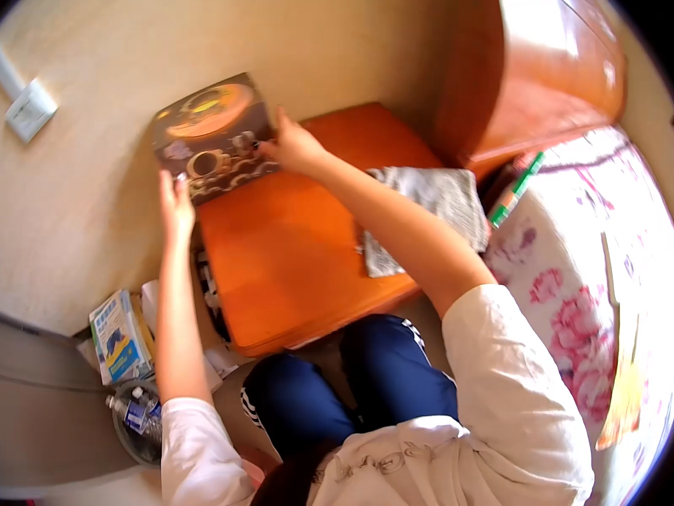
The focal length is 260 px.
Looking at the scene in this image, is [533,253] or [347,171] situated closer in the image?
[347,171]

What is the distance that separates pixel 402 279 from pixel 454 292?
130 millimetres

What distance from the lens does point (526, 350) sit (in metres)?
0.149

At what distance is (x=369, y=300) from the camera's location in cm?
33.8

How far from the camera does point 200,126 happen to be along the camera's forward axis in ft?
0.928

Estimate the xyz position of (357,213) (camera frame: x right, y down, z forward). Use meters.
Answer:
(0.023, -0.043, 0.286)

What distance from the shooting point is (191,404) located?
235 millimetres

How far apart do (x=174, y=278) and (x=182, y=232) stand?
2.59 inches

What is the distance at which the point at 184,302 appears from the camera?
30.0cm

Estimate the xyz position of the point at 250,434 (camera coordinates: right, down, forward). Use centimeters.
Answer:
(-26.6, 58.2, 64.7)

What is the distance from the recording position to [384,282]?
1.133 ft

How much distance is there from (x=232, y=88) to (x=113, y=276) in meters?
0.726

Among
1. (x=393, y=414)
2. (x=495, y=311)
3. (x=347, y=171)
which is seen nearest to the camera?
(x=495, y=311)

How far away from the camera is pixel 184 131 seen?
27.9cm

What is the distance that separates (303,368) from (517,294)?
1.502ft

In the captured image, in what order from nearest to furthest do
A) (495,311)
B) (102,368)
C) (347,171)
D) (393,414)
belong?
1. (495,311)
2. (347,171)
3. (393,414)
4. (102,368)

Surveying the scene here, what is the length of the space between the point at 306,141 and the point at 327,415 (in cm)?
44.3

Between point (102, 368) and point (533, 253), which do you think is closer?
point (533, 253)

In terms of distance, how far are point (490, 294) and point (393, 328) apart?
26.5cm

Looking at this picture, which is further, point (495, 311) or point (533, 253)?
point (533, 253)

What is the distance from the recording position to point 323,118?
49.2cm

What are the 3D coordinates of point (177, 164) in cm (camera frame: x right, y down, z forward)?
(-23.2, -13.5, 31.4)

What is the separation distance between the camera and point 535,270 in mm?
399
